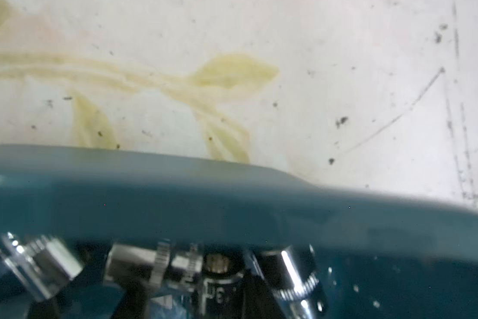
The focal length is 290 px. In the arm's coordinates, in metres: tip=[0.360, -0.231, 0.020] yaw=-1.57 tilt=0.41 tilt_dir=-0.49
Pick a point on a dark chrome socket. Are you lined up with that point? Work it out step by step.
Dark chrome socket: at (216, 317)
Spot straight below the gripper: (198, 294)
Error right in the picture ≈ 0.002 m
Error up in the picture ≈ 0.003 m
Picture right, in the arm's axes = (cos(yaw), sin(yaw)) = (cos(-1.57), sin(-1.57)) = (0.001, -1.000)
Picture up, in the arm's axes = (-sin(yaw), cos(yaw)) = (1.000, 0.001)
Move = error right · picture right + error up · picture up = 0.002 · (0.001, -1.000) + 0.003 · (1.000, 0.001) = (0.003, -0.002) m
Goal = tip + move = (0.360, -0.231) + (0.003, -0.002) = (0.363, -0.233) m
Length of the move = √(0.003² + (-0.002)²) = 0.004 m
Lined up (within 0.02 m)? 0.004 < 0.02, so yes
